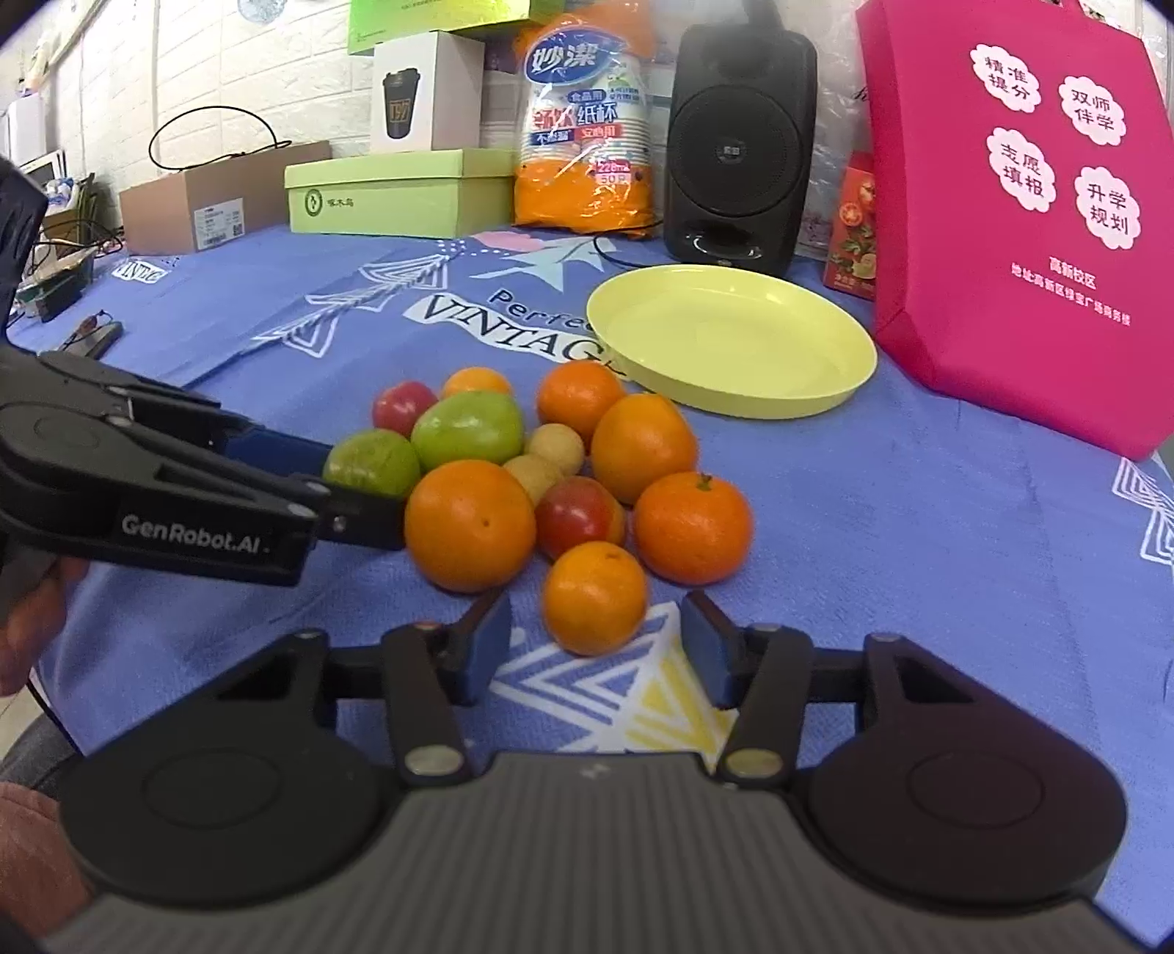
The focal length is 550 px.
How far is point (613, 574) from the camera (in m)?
0.147
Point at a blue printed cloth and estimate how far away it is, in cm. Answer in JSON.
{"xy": [1000, 541], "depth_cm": 20.1}
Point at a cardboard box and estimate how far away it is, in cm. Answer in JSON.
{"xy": [425, 84], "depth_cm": 46.2}
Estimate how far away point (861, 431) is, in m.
0.266
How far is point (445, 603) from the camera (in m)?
0.167
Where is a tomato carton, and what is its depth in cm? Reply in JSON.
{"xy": [850, 269], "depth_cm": 41.0}
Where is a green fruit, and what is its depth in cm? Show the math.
Pixel: (470, 425)
Edge pixels: (412, 433), (523, 424)
Apparent span = √((523 − 412)² + (433 − 424)²) = 111 px
Actual span ≈ 4.5 cm
Depth = focal length × actual span ÷ apparent span = 550 × 4.5 ÷ 111 = 22.3 cm
